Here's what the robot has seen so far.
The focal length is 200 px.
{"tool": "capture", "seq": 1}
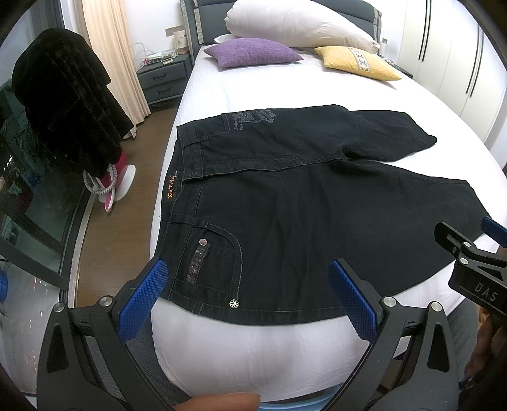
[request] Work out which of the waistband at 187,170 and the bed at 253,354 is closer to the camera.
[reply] When the waistband at 187,170 and the bed at 253,354 are compared by distance to the camera, the closer is the bed.
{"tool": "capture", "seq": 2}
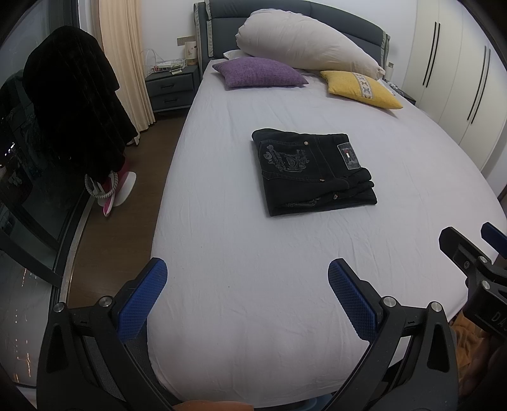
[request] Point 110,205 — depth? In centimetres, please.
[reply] The depth at point 110,205 is 93.5 centimetres.
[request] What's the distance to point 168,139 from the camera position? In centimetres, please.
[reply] The range from the camera to point 168,139 is 133.2 centimetres.
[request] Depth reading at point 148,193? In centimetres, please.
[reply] Along the camera's viewing axis, point 148,193 is 102.4 centimetres out.
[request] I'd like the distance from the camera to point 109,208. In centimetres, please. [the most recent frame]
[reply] Point 109,208 lies at roughly 92.4 centimetres from the camera.
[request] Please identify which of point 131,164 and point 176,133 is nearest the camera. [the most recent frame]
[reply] Depth-wise, of point 131,164 and point 176,133, the nearer is point 131,164.
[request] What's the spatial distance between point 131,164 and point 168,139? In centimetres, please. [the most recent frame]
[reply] distance from point 131,164 to point 168,139 is roughly 33.9 centimetres
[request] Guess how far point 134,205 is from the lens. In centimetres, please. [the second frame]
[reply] The z-distance from the camera to point 134,205 is 97.1 centimetres.
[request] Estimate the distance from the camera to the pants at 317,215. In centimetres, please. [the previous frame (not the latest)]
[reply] Looking through the camera, the pants at 317,215 are about 26.9 centimetres away.
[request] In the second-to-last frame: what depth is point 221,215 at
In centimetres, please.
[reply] The photo places point 221,215 at a depth of 27.0 centimetres.
